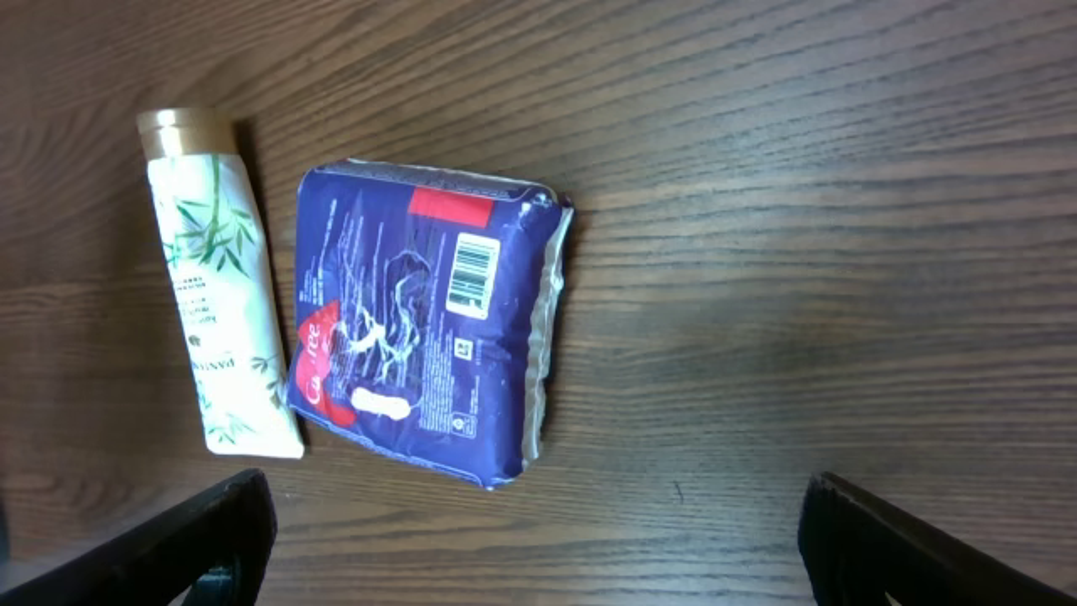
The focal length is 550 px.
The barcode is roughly 0.019 m across.
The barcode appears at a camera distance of 0.224 m.
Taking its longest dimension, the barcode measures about 0.033 m.
